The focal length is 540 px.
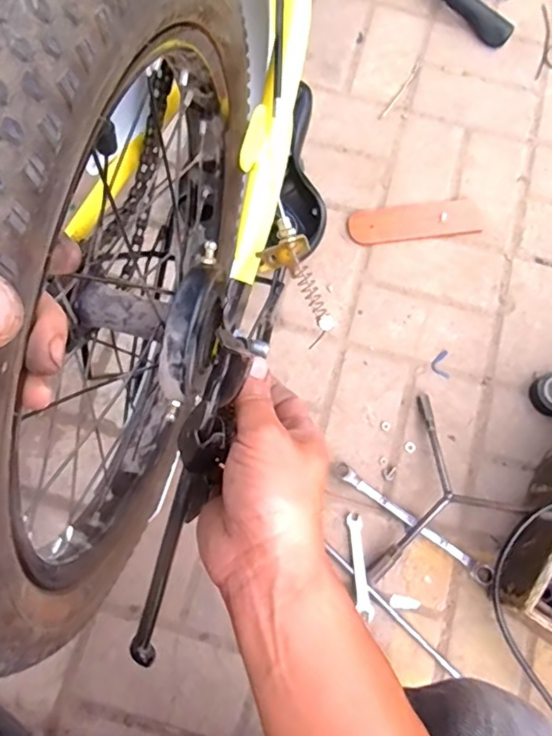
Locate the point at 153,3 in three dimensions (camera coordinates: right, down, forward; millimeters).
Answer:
(-44, -131, 195)

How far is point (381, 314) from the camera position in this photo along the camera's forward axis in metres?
0.743

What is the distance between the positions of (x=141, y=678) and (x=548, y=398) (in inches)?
23.33

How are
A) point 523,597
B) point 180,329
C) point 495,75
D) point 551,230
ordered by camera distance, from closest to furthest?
1. point 180,329
2. point 523,597
3. point 551,230
4. point 495,75

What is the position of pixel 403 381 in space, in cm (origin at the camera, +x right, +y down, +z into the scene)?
(16.7, 1.8, 71.5)

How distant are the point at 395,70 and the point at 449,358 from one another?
0.475m

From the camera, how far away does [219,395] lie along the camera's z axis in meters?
0.298

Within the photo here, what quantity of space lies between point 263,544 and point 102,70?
20.1 centimetres

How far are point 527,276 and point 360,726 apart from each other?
0.682 metres

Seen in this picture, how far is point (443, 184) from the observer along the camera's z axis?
0.800 meters

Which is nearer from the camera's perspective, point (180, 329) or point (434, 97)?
point (180, 329)

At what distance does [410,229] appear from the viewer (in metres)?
0.779

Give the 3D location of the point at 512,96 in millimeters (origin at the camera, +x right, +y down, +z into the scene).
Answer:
(371, -425, 849)

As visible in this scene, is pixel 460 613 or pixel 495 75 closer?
pixel 460 613

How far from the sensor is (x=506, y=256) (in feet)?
2.522

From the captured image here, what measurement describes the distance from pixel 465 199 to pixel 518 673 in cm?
61.9

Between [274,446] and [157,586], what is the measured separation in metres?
0.123

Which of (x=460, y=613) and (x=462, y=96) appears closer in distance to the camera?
(x=460, y=613)

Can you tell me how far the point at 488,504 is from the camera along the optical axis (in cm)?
62.1

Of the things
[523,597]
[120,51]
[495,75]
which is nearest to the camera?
[120,51]

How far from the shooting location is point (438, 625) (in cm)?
63.7

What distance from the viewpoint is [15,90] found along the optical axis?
14.7 centimetres

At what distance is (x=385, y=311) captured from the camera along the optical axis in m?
0.744
